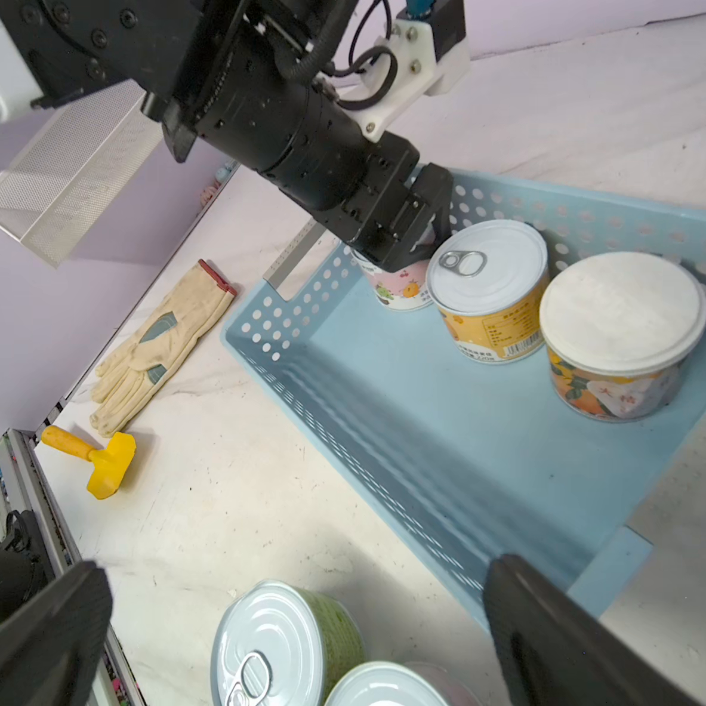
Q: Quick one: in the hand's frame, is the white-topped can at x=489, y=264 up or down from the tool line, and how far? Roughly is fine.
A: up by 15 mm
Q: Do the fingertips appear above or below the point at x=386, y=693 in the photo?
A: above
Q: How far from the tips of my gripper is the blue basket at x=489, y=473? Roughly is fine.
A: around 214 mm
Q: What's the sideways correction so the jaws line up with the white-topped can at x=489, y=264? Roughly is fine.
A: right by 130 mm
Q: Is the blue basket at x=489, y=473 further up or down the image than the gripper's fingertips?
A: up
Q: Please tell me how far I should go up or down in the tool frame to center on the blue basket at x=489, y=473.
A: down by 98 mm
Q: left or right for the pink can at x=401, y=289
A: right
